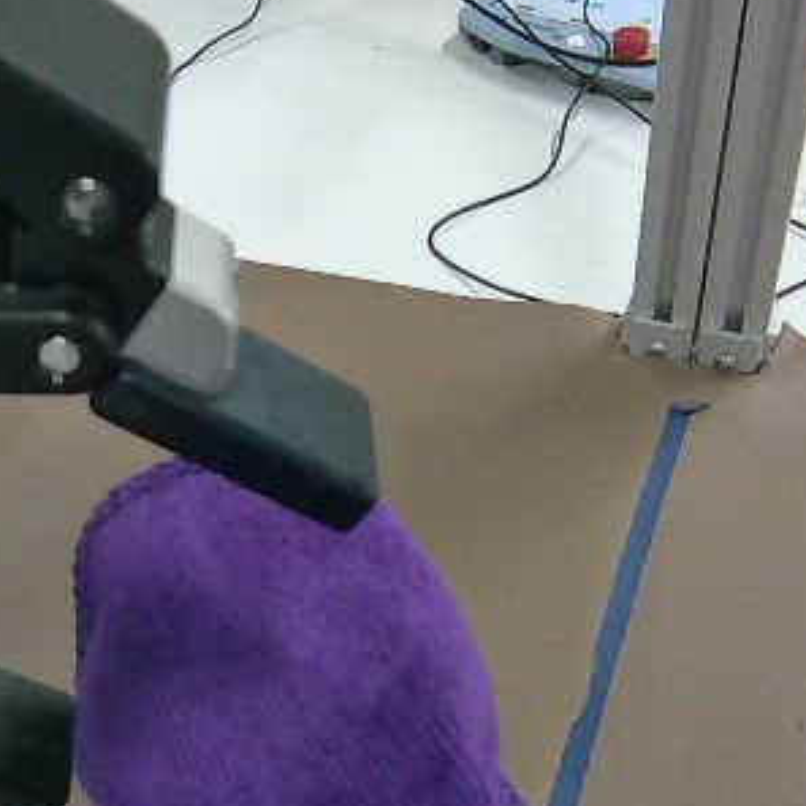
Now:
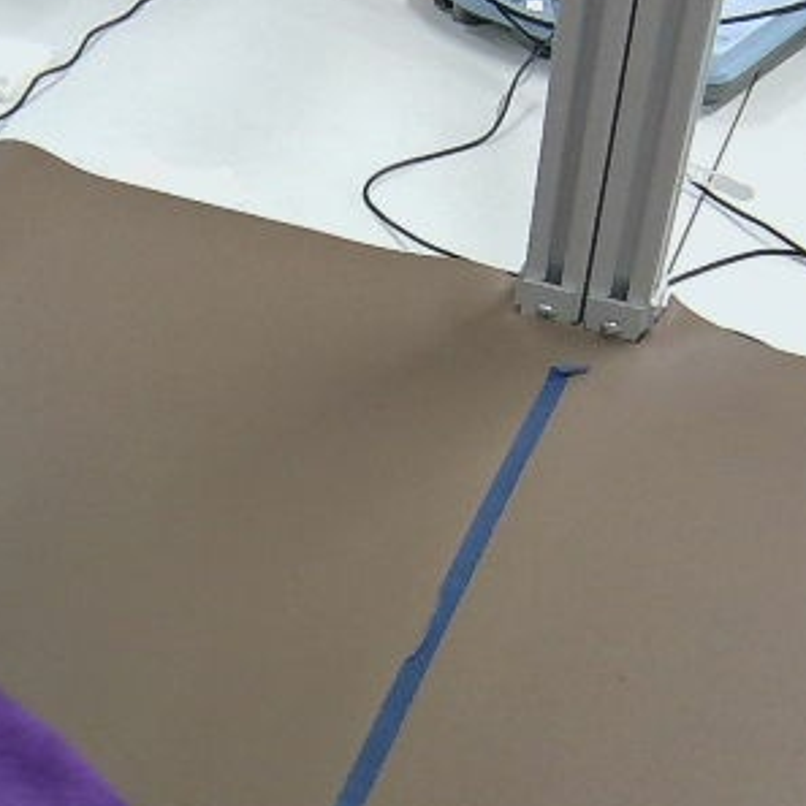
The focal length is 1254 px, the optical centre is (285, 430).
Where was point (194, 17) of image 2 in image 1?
[233, 81]
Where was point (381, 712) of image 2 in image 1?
[555, 779]
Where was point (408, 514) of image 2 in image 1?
[548, 569]
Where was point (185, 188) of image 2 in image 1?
[249, 252]
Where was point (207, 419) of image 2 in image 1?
hidden
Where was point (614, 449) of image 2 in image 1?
[749, 484]
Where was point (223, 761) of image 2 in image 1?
out of view
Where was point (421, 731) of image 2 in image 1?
[601, 795]
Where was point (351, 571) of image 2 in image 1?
[499, 633]
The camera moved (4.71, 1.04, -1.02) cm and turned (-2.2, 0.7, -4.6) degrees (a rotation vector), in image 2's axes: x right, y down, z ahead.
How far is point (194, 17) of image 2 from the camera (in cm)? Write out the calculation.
In image 1: (233, 81)
Lens distortion: small
Without the rotation = (233, 81) rotated by (2.2, -0.7, 4.6) degrees = (247, 25)
Parallax in x = 247 − 194 = 53 px
Pixels from centre = 247 − 285 = -38 px
Depth = (focal length × move right − pixels from centre × move ahead) ÷ parallax = (1254 × 4.71 − (-38) × (-1.02)) ÷ 53 = (5906.34 − 38.76) ÷ 53 = 5867.58 ÷ 53 = 110.7 cm
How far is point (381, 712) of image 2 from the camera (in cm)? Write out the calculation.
In image 1: (555, 779)
Lens distortion: small
Without the rotation = (555, 779) rotated by (2.2, -0.7, 4.6) degrees = (510, 746)
Parallax in x = 510 − 381 = 129 px
Pixels from centre = 510 − 285 = 225 px
Depth = (focal length × move right − pixels from centre × move ahead) ÷ parallax = (1254 × 4.71 − 225 × (-1.02)) ÷ 129 = (5906.34 − (-229.5)) ÷ 129 = 6135.84 ÷ 129 = 47.6 cm
